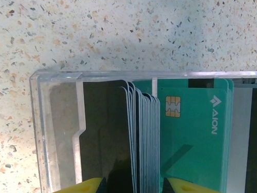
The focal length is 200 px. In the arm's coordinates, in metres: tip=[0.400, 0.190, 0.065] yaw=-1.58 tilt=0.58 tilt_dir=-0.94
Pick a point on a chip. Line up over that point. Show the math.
Chip: pixel (173, 106)
Spot straight below the gripper: (135, 188)
Error right in the image: about 0.027 m
Error up in the image: about 0.035 m
Image right, in the arm's axes = (cos(yaw), sin(yaw)) = (cos(-1.58), sin(-1.58)) = (-0.009, -1.000)
Image up, in the arm's axes = (-sin(yaw), cos(yaw)) = (1.000, -0.009)
Move = error right * image right + error up * image up = 0.027 * (-0.009, -1.000) + 0.035 * (1.000, -0.009) = (0.035, -0.027) m
Target = tip + move = (0.400, 0.190) + (0.035, -0.027) = (0.435, 0.163) m
Length of the move = sqrt(0.035^2 + (-0.027)^2) = 0.044 m
Lined up to begin with (within 0.02 m)? 0.044 >= 0.02, so no
